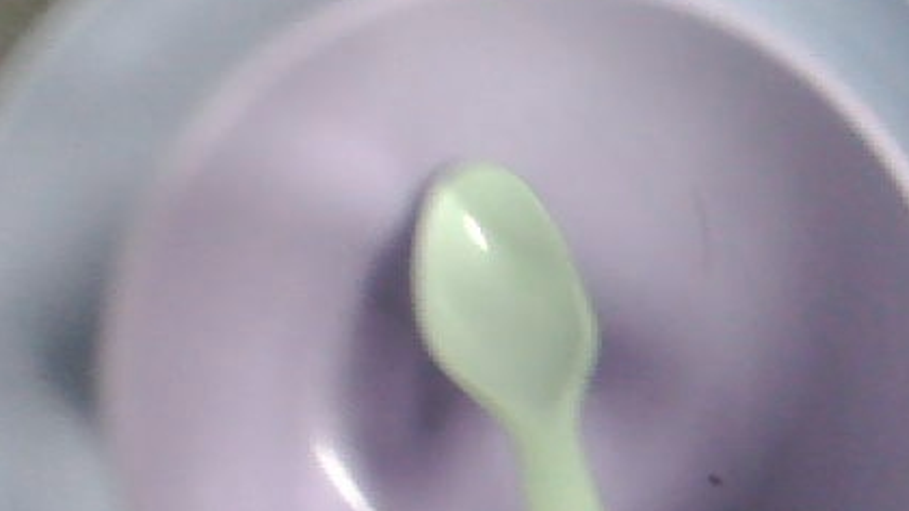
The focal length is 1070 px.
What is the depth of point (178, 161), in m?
0.17
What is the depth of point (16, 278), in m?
0.22
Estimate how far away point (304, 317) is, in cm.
20.7
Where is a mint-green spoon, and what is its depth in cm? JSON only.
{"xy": [505, 319], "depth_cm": 20.3}
